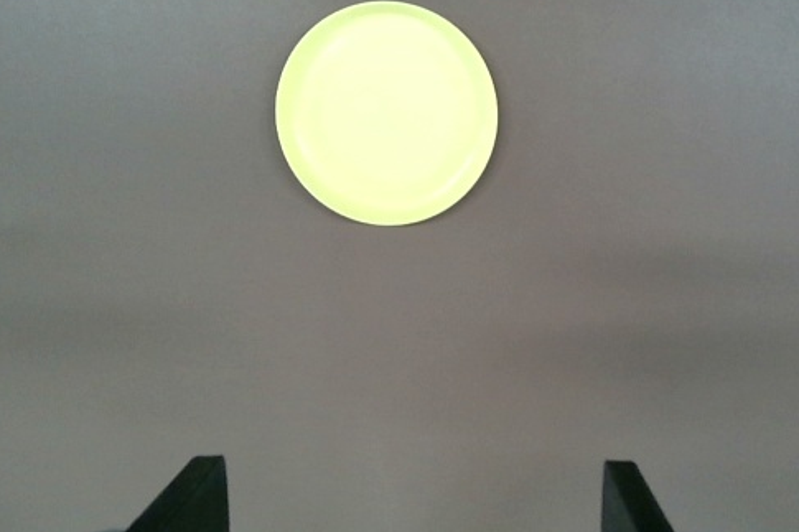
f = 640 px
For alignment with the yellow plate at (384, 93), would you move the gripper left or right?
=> Left.
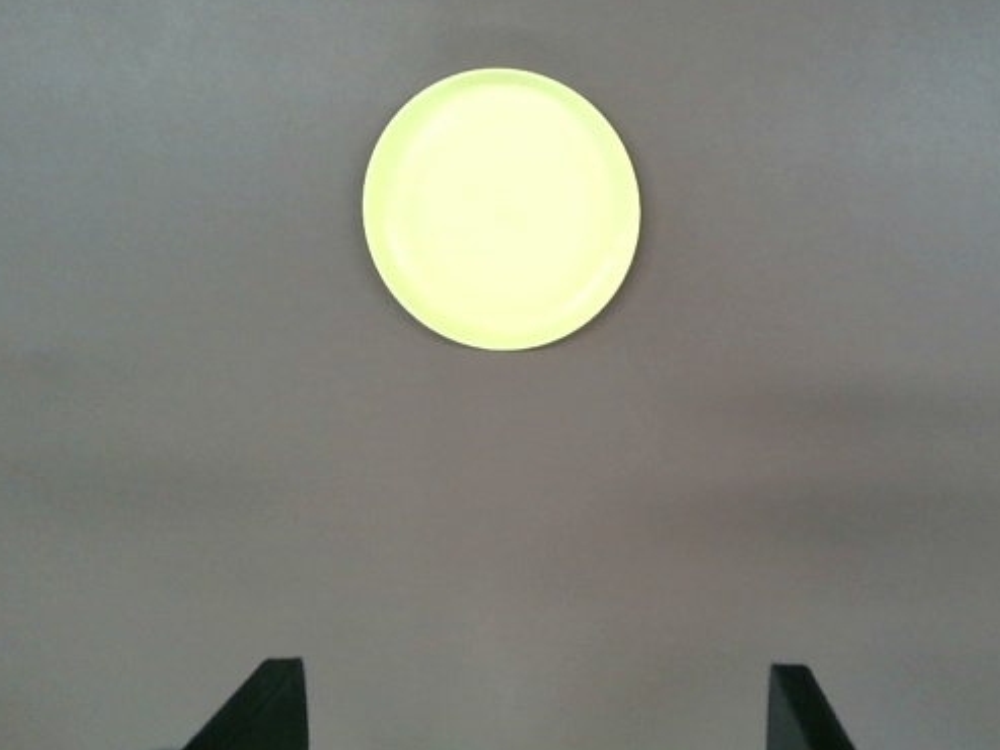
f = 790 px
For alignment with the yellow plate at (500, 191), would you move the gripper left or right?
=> Left.
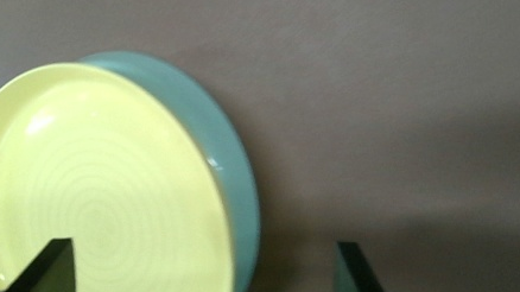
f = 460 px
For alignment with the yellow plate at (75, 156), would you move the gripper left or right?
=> Left.
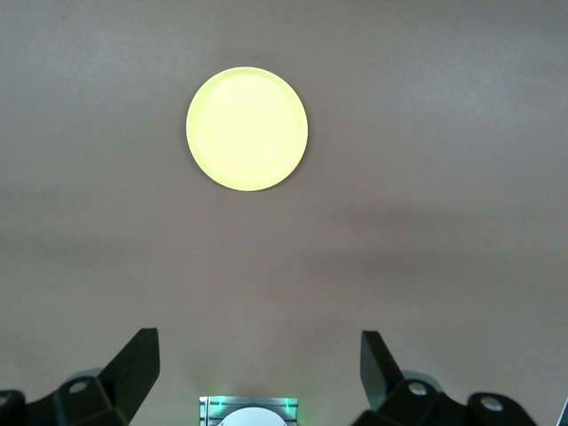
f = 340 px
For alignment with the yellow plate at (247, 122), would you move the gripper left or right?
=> Left.
